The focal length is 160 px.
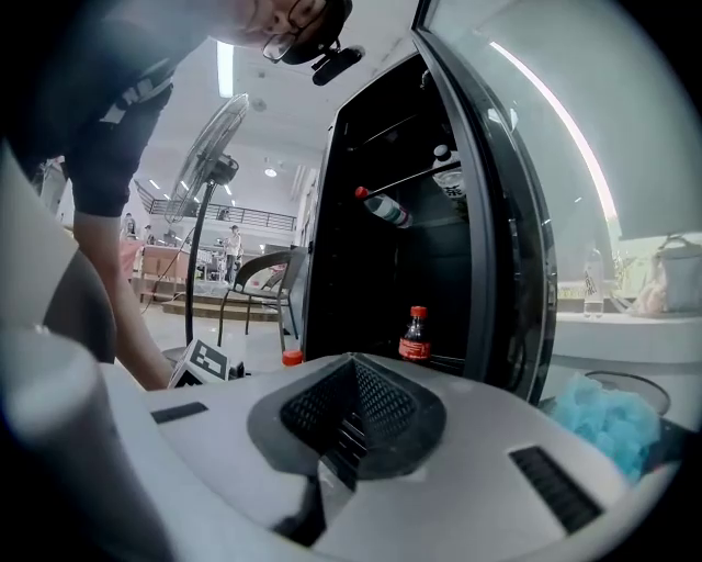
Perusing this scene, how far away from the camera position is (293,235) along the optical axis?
6.79 metres

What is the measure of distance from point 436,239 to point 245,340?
137.4 cm

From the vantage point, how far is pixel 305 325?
35.3 cm

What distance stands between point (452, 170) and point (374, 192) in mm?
175

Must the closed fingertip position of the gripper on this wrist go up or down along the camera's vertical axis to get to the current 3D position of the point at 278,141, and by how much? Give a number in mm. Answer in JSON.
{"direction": "up", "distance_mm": 2530}

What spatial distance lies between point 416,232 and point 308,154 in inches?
128.49

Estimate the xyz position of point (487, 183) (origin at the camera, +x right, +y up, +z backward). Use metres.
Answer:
(0.138, 0.095, -0.132)

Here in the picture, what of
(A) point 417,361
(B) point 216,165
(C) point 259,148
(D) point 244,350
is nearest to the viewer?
(A) point 417,361

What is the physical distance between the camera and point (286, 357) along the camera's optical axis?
217mm

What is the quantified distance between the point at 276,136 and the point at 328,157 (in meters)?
3.21

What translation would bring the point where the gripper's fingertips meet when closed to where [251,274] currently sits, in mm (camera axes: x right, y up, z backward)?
(-585, 54, -762)

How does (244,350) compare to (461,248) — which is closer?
(461,248)

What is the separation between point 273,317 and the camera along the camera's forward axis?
179.2cm

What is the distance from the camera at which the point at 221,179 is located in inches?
25.82

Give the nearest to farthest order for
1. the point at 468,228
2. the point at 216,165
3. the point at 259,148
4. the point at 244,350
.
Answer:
the point at 468,228, the point at 216,165, the point at 244,350, the point at 259,148

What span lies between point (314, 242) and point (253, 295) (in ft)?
2.46

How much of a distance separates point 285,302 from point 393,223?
40.27 inches

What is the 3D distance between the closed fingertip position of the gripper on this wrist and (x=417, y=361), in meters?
0.22

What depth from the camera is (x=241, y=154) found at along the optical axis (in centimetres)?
232.0

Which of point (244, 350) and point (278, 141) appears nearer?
point (244, 350)

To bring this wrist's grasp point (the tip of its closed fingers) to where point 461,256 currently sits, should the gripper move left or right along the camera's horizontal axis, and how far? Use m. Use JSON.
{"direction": "right", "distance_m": 0.302}

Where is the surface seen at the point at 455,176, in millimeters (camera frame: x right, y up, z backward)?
(202, 198, -273)

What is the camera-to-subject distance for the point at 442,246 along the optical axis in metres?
0.45

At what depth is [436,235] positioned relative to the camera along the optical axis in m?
0.47

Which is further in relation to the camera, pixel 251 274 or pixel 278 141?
pixel 278 141

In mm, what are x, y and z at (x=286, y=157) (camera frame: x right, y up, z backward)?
(-1249, 2175, -2569)

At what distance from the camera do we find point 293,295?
1372mm
